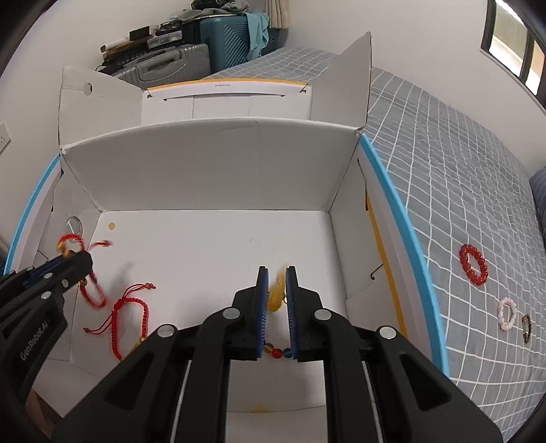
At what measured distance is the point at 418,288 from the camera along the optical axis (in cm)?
9.5

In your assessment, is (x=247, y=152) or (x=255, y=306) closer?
(x=255, y=306)

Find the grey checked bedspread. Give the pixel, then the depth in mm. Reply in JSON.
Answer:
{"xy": [444, 204], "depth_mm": 307}

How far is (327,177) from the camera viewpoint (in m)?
0.212

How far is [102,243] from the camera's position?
0.658 ft

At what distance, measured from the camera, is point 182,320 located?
172mm

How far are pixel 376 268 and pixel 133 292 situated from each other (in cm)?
23.5

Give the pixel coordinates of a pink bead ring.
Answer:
(507, 312)

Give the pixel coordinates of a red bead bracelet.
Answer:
[473,264]

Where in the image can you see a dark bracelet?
(526, 327)

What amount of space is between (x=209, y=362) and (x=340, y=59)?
0.316 meters

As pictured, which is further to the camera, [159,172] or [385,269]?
[159,172]

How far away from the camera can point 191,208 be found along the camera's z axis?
242mm

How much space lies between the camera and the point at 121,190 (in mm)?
201

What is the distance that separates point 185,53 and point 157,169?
0.670 m

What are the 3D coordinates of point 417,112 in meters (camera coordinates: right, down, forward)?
(0.506, -0.402, 0.568)

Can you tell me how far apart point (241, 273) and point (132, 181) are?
16.2 cm

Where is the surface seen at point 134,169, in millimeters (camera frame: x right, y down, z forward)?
(-152, -56, 180)

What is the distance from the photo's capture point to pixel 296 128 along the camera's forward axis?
0.164m

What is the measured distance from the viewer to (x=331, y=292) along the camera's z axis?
0.662 ft
